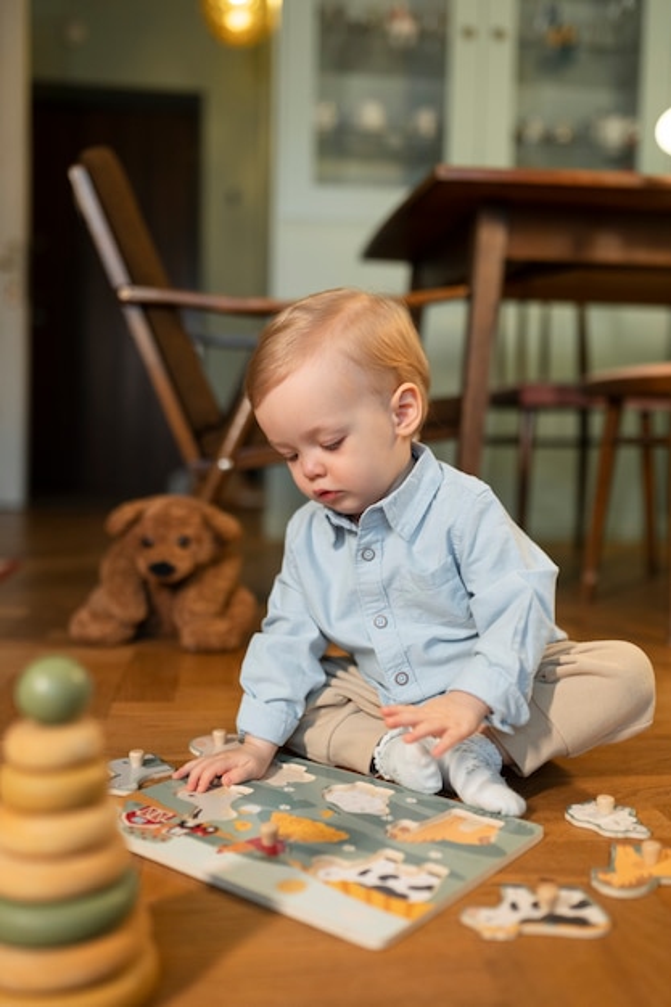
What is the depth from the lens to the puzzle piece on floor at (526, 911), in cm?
73.0
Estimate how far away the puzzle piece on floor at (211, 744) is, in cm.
113.3
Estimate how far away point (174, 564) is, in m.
1.793
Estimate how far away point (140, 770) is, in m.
1.031
